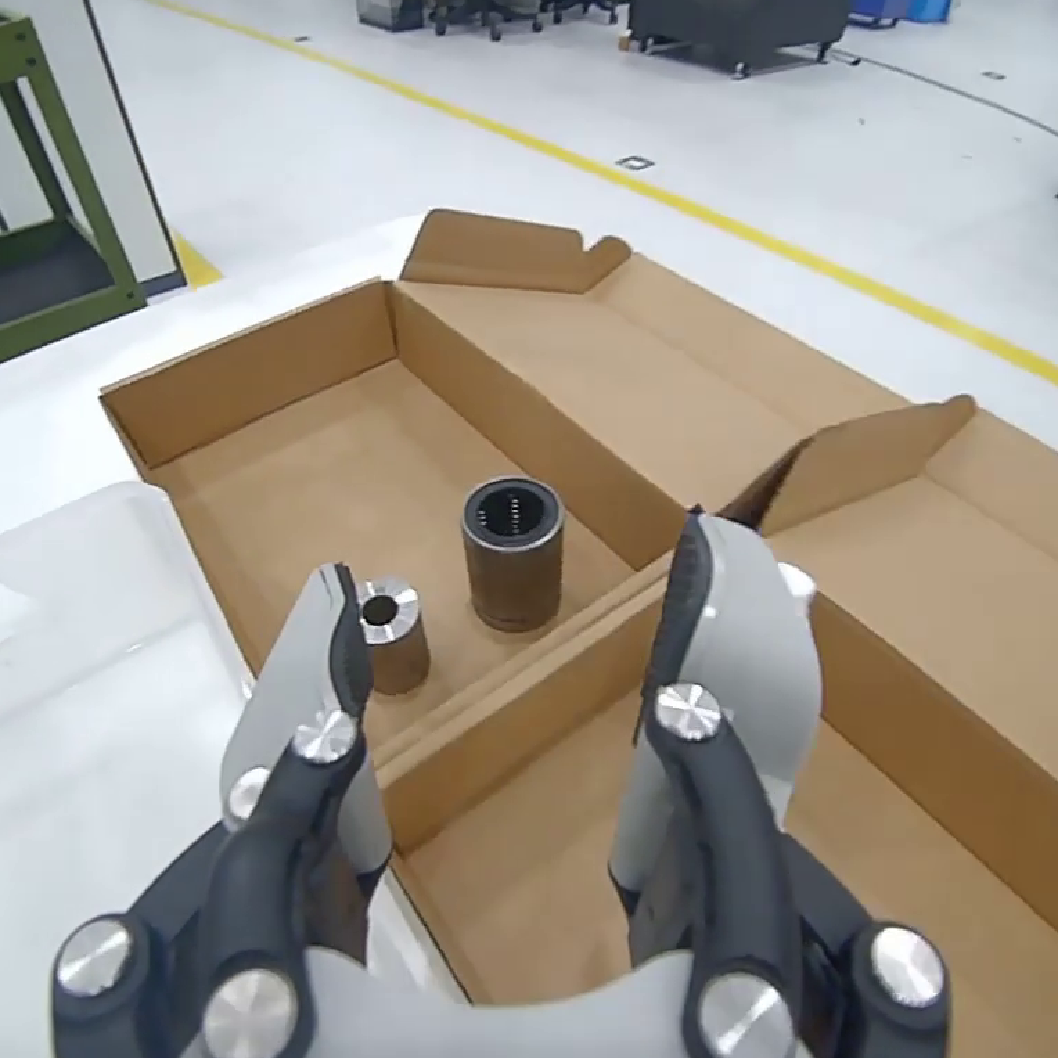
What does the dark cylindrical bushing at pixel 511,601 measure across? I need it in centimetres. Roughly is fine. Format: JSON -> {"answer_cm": 5}
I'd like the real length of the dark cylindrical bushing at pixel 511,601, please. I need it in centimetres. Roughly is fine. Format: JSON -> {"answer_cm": 8}
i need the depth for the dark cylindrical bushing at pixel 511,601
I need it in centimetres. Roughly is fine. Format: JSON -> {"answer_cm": 35}
